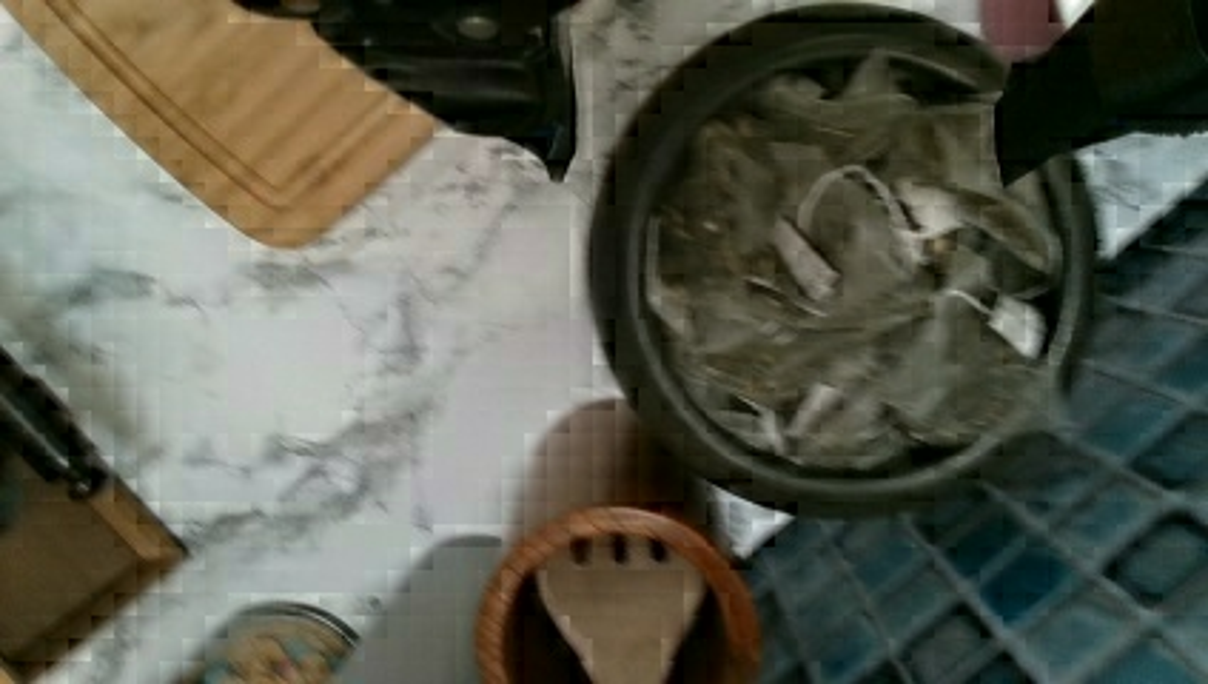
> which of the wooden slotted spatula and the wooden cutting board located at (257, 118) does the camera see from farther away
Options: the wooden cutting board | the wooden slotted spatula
the wooden cutting board
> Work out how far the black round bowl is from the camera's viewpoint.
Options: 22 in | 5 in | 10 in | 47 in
10 in
